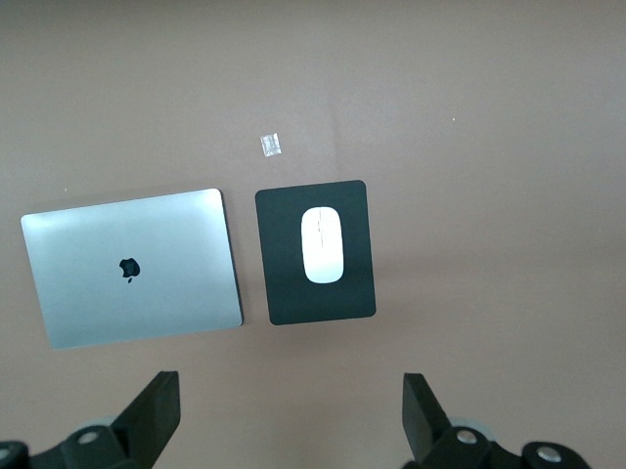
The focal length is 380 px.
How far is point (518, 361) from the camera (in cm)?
58.7
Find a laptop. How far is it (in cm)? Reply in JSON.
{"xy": [131, 269], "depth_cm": 56.9}
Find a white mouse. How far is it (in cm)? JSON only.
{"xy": [323, 241], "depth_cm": 56.6}
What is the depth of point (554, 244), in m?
0.561
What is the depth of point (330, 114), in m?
0.542
